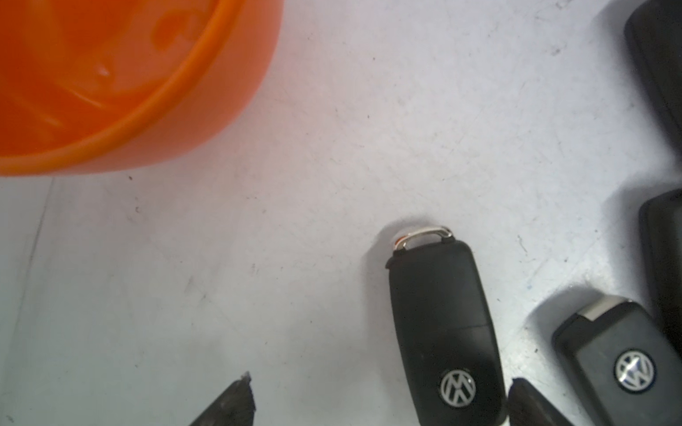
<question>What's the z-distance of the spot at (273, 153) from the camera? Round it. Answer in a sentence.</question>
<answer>It's about 12 cm away.</answer>
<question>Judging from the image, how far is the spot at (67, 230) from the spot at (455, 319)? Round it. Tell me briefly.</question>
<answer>Roughly 16 cm.</answer>
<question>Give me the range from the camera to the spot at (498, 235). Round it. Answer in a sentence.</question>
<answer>It's 11 cm away.</answer>
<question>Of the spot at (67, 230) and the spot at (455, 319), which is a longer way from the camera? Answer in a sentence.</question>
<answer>The spot at (67, 230) sits farther back.</answer>
